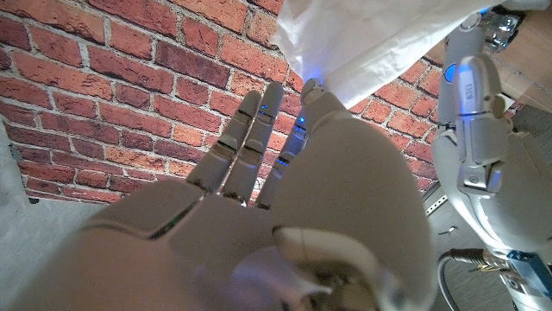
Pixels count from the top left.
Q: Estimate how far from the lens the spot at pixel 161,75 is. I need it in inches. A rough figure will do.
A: Approximately 20 inches
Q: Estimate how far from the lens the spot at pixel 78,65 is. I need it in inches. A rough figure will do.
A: Approximately 19 inches
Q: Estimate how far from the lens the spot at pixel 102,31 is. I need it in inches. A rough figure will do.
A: Approximately 18 inches
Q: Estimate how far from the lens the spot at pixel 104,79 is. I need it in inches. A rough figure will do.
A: Approximately 20 inches
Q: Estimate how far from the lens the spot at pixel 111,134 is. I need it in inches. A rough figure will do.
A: Approximately 23 inches
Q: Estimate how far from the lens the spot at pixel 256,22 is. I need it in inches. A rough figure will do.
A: Approximately 18 inches
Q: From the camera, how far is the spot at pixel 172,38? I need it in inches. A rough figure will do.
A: Approximately 18 inches
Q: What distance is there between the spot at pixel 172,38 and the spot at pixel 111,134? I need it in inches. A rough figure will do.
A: Approximately 14 inches
